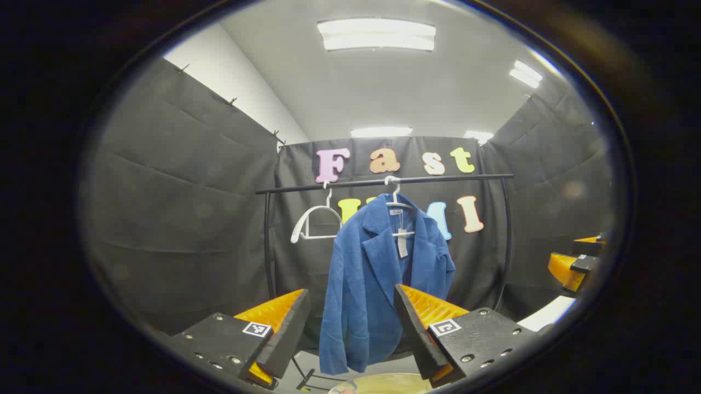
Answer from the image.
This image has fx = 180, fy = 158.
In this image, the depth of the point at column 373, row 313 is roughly 377 mm.
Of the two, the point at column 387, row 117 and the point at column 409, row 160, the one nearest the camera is the point at column 409, row 160.
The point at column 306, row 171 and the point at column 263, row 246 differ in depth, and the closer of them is the point at column 263, row 246.
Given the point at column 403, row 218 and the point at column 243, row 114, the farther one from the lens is the point at column 243, row 114.
